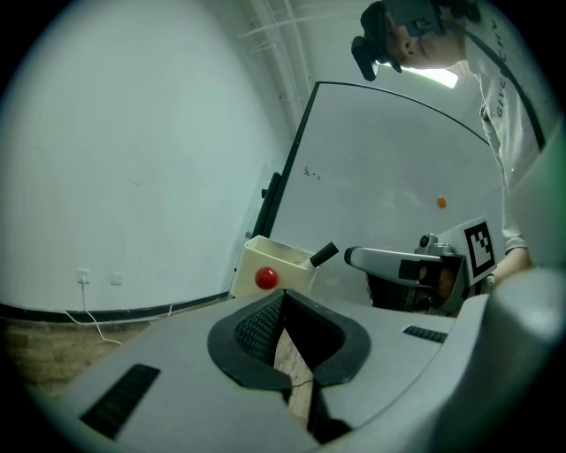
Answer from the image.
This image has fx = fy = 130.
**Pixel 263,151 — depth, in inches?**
80.5

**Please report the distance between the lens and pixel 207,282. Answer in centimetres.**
151.6

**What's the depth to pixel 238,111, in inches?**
52.0

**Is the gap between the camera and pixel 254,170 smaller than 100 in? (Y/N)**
Y

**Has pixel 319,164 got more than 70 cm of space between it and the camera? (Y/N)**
N

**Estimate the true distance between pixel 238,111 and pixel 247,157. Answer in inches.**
24.5

